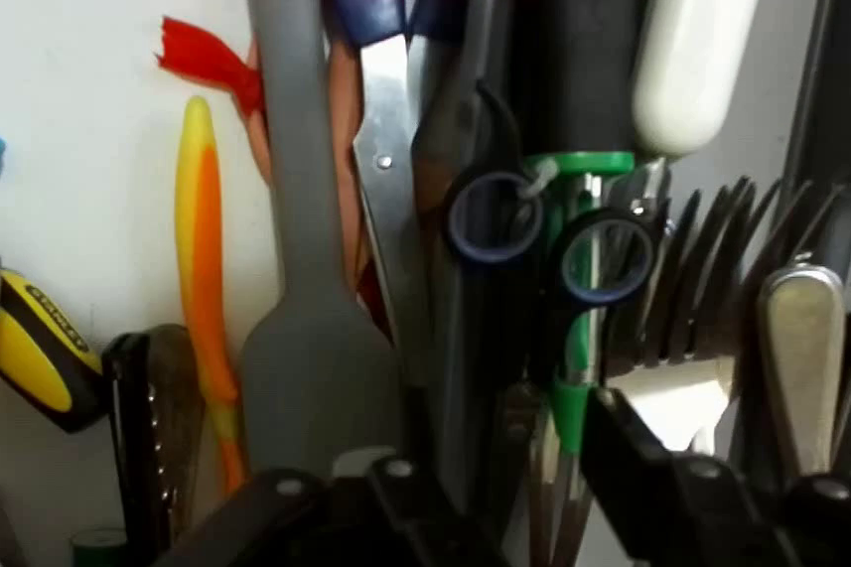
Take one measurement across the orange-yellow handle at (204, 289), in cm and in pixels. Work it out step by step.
Physical size ≈ 11.3 cm
Opposite edges: (188, 102), (217, 438)
Size in pixels = sqrt((217 - 188)^2 + (438 - 102)^2) = 337 px
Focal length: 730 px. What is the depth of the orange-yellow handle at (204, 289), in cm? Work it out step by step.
Depth = focal length * physical size / size in pixels = 730 * 11.3 / 337 = 24.5 cm
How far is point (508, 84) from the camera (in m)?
0.198
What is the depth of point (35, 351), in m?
0.233
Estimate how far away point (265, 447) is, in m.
0.252
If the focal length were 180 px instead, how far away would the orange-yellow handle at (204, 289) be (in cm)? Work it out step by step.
Depth = focal length * physical size / size in pixels = 180 * 11.3 / 337 = 6.0 cm
